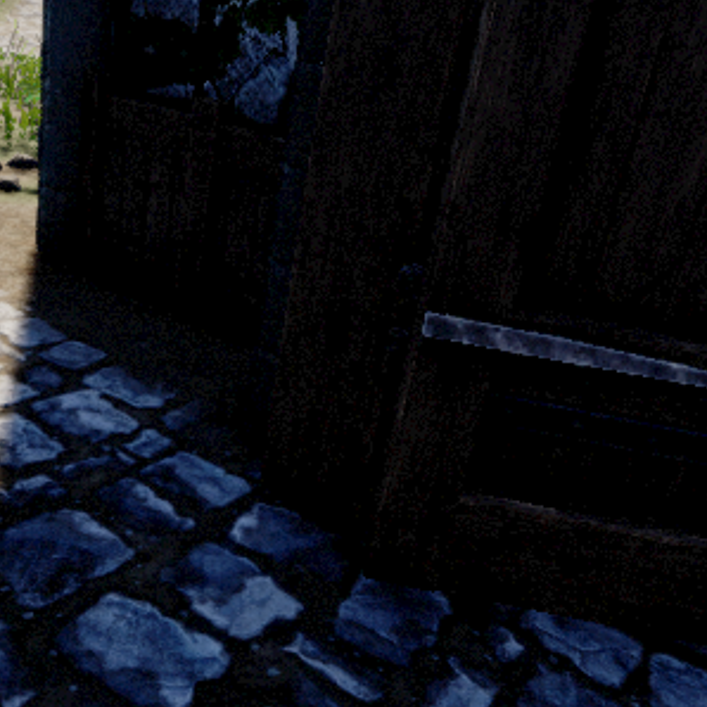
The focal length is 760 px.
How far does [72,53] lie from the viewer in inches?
167

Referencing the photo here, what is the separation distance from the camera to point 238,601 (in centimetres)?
223

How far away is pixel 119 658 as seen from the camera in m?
1.96

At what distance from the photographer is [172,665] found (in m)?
1.97

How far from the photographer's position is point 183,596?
7.23 ft

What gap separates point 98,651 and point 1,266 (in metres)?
3.08

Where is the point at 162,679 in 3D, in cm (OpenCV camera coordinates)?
(-49, 82, 192)

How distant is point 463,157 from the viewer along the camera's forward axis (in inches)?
73.9

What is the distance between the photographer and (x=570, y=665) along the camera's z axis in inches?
88.8

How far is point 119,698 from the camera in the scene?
1847mm

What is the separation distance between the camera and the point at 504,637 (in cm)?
231

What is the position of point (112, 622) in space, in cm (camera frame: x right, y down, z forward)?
(-66, 73, 206)

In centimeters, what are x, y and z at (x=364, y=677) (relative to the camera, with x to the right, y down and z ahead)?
(2, 86, 206)
